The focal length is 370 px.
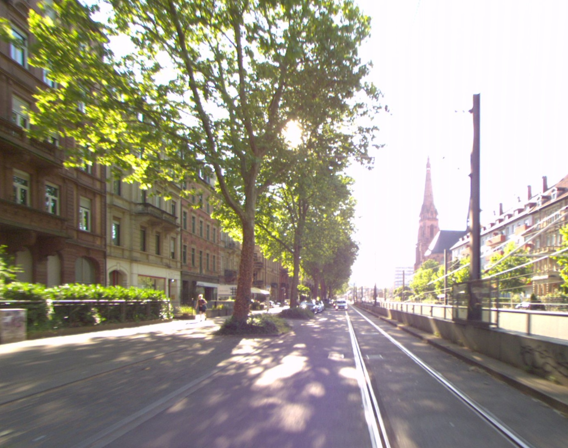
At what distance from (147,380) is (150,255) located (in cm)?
2682

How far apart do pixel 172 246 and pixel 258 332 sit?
2490cm

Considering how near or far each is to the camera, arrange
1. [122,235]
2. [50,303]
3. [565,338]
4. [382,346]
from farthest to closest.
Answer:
1. [122,235]
2. [565,338]
3. [50,303]
4. [382,346]

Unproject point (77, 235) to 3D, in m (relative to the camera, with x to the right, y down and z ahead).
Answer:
(-12.30, 1.01, 25.45)

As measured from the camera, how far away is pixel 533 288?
175 ft

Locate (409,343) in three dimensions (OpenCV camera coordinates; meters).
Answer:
(4.63, 4.34, 12.74)

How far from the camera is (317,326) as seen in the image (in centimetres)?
2188

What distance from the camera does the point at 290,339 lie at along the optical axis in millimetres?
14948

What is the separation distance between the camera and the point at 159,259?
115 feet

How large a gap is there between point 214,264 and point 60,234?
27753mm

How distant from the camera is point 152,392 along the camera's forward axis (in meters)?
6.74

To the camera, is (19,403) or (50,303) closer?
(19,403)

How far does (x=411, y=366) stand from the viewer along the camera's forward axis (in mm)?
8427

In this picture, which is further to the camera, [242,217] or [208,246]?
[208,246]

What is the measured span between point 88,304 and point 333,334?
10.3 metres

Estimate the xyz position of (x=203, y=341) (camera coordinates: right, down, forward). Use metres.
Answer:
(-2.89, 4.32, 13.76)

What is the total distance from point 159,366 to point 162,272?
26979mm

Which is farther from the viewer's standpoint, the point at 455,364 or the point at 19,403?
the point at 455,364

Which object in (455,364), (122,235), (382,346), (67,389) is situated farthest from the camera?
(122,235)

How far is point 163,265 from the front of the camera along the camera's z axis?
34841mm

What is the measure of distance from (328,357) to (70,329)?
10502mm

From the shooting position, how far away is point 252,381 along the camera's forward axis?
7424mm

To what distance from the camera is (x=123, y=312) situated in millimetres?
18416
